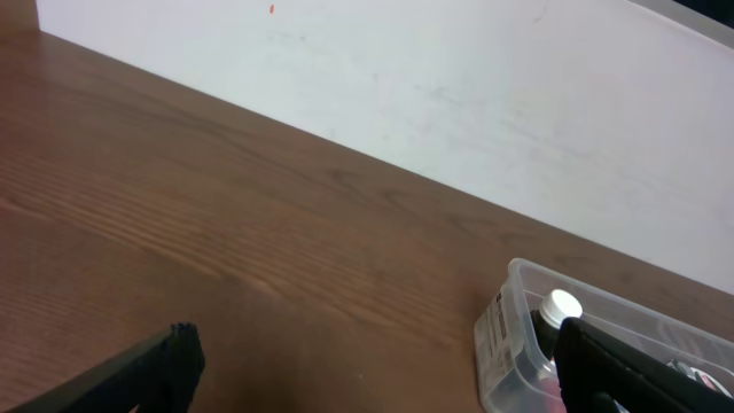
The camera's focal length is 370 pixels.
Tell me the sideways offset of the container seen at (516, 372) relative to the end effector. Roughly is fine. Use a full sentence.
Measured sideways from the fingers, the position of the container seen at (516, 372) is 0.12 meters to the right.
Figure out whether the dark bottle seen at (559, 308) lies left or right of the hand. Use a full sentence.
From the hand's current position, the dark bottle seen at (559, 308) is to the right.
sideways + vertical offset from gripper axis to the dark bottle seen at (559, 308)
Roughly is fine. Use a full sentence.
To center the dark bottle seen at (559, 308) on the tool axis, the gripper moves 0.16 meters to the right and 0.14 meters down.
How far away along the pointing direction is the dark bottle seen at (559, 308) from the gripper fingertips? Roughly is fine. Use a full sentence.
The approach-axis offset between the TCP and the dark bottle seen at (559, 308) is 0.17 meters.
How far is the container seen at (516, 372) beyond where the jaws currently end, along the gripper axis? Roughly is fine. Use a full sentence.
Projected onto the approach axis, the distance from the fingertips to the container seen at (516, 372) comes to 0.14 meters.
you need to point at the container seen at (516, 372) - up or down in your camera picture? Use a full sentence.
In the wrist camera frame, the gripper points at the container seen at (516, 372) by going down.
